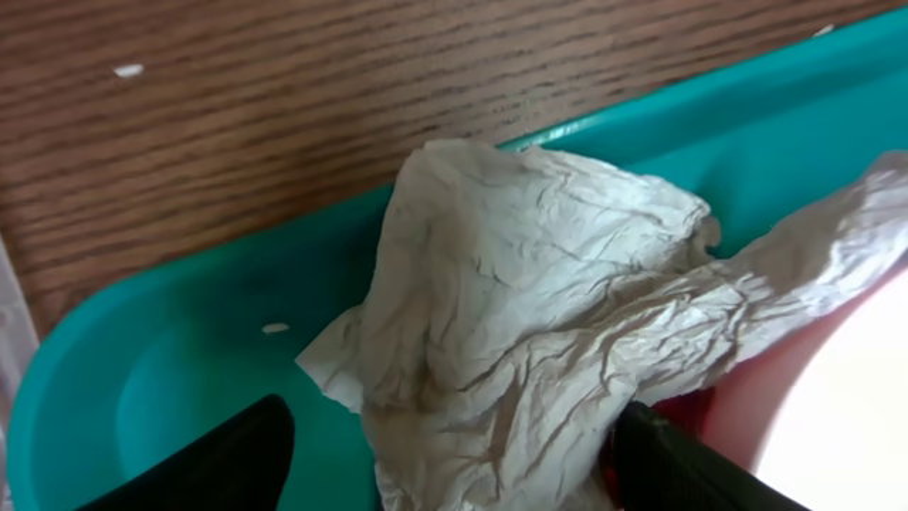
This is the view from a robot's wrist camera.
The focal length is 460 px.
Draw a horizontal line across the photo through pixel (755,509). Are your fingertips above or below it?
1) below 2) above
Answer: 2
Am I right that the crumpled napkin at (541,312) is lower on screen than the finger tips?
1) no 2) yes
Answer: 1
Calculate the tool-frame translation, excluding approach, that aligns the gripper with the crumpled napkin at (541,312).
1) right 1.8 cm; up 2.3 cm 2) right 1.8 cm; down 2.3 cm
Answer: 1
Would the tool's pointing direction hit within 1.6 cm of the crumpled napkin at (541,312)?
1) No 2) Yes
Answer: 1
